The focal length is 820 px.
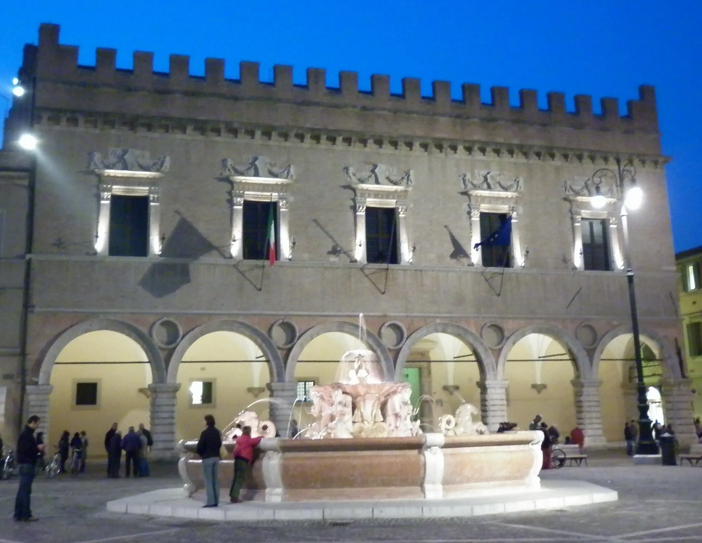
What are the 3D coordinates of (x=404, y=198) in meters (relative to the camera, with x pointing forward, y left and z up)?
(22.81, -1.50, 2.02)

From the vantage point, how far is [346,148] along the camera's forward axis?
22.8 m

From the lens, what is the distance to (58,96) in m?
20.9

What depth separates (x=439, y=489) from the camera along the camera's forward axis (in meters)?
10.0

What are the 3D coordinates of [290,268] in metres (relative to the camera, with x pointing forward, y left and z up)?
(21.55, 1.59, 0.08)

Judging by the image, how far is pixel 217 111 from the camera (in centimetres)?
2203

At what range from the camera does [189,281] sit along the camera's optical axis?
20781 millimetres

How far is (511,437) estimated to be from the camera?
10.7m

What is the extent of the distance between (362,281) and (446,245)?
2671 millimetres

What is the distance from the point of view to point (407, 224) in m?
22.7

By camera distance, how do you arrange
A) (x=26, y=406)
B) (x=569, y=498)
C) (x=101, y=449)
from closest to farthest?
(x=569, y=498), (x=26, y=406), (x=101, y=449)

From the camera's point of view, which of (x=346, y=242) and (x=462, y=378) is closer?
(x=346, y=242)

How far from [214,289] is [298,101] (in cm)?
584

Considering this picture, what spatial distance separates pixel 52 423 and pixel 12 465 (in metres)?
4.53

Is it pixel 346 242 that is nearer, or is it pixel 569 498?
pixel 569 498

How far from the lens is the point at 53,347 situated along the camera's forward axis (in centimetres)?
1967

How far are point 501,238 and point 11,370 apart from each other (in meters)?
12.7

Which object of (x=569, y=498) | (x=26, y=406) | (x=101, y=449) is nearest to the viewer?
(x=569, y=498)

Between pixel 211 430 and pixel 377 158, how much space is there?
1407 centimetres

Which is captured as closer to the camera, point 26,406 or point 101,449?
point 26,406

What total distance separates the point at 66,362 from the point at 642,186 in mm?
17495

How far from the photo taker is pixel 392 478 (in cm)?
1000

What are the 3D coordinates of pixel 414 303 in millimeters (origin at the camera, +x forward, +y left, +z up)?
(22344, -1728, -881)
